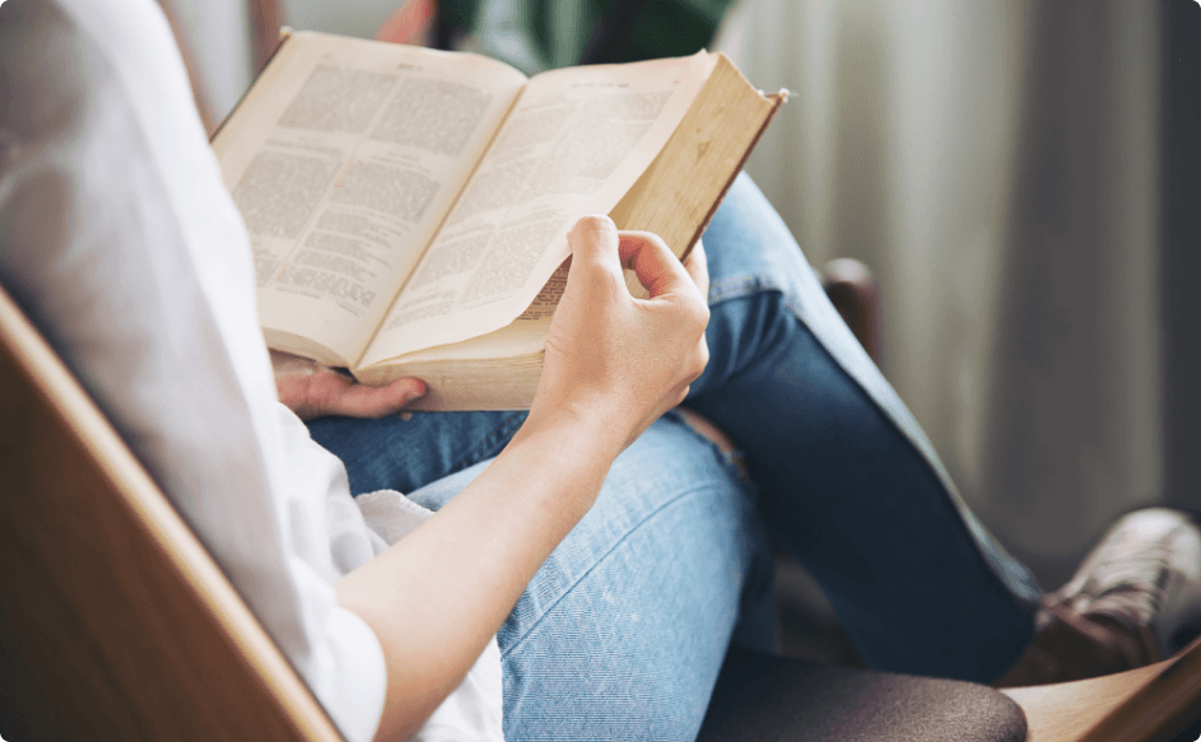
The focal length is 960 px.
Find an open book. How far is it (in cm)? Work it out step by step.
Position in the image: (461, 196)
Endpoints: (251, 242), (778, 105)
Size in pixels = sqrt((778 - 251)**2 + (242 - 105)**2) = 545 px
True size ~ 27.0 cm
Distance from the camera = focal length * true size / size in pixels = 960 * 27.0 / 545 = 47.6 cm
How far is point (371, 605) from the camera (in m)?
0.29
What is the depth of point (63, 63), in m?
0.24
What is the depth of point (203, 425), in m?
0.26
